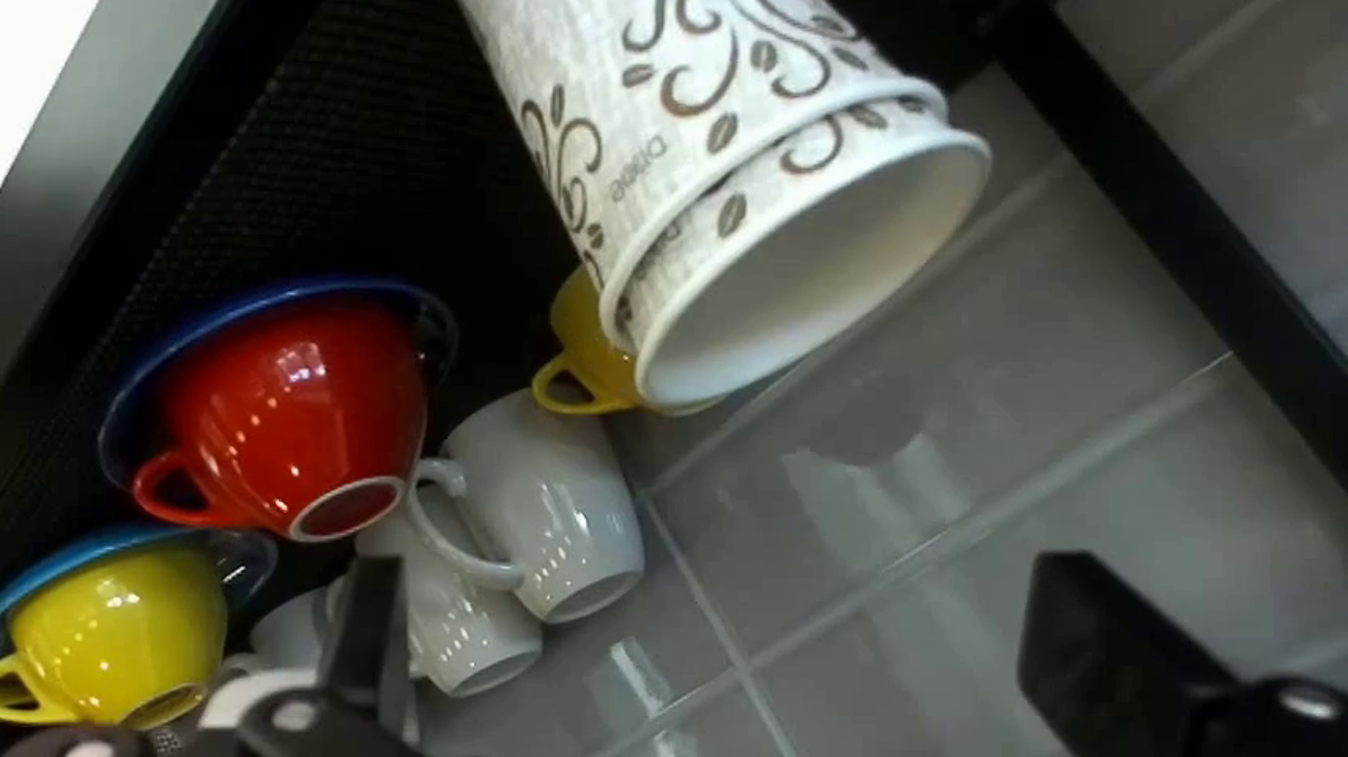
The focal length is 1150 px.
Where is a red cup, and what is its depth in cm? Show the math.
Location: (290, 414)
Edge pixels: (160, 395), (422, 432)
Size in pixels = sqrt((422 - 160)^2 + (432 - 395)^2) = 265 px
Actual size: about 8.9 cm
Distance = focal length * actual size / size in pixels = 1150 * 8.9 / 265 = 38.6 cm
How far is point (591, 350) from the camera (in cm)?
48.3
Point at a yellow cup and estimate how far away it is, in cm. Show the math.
Location: (115, 630)
Edge pixels: (10, 635), (224, 635)
Size in pixels = 224 - 10 = 214 px
Actual size: about 8.8 cm
Distance = focal length * actual size / size in pixels = 1150 * 8.8 / 214 = 47.3 cm
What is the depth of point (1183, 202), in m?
0.43
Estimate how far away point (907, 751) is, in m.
0.54
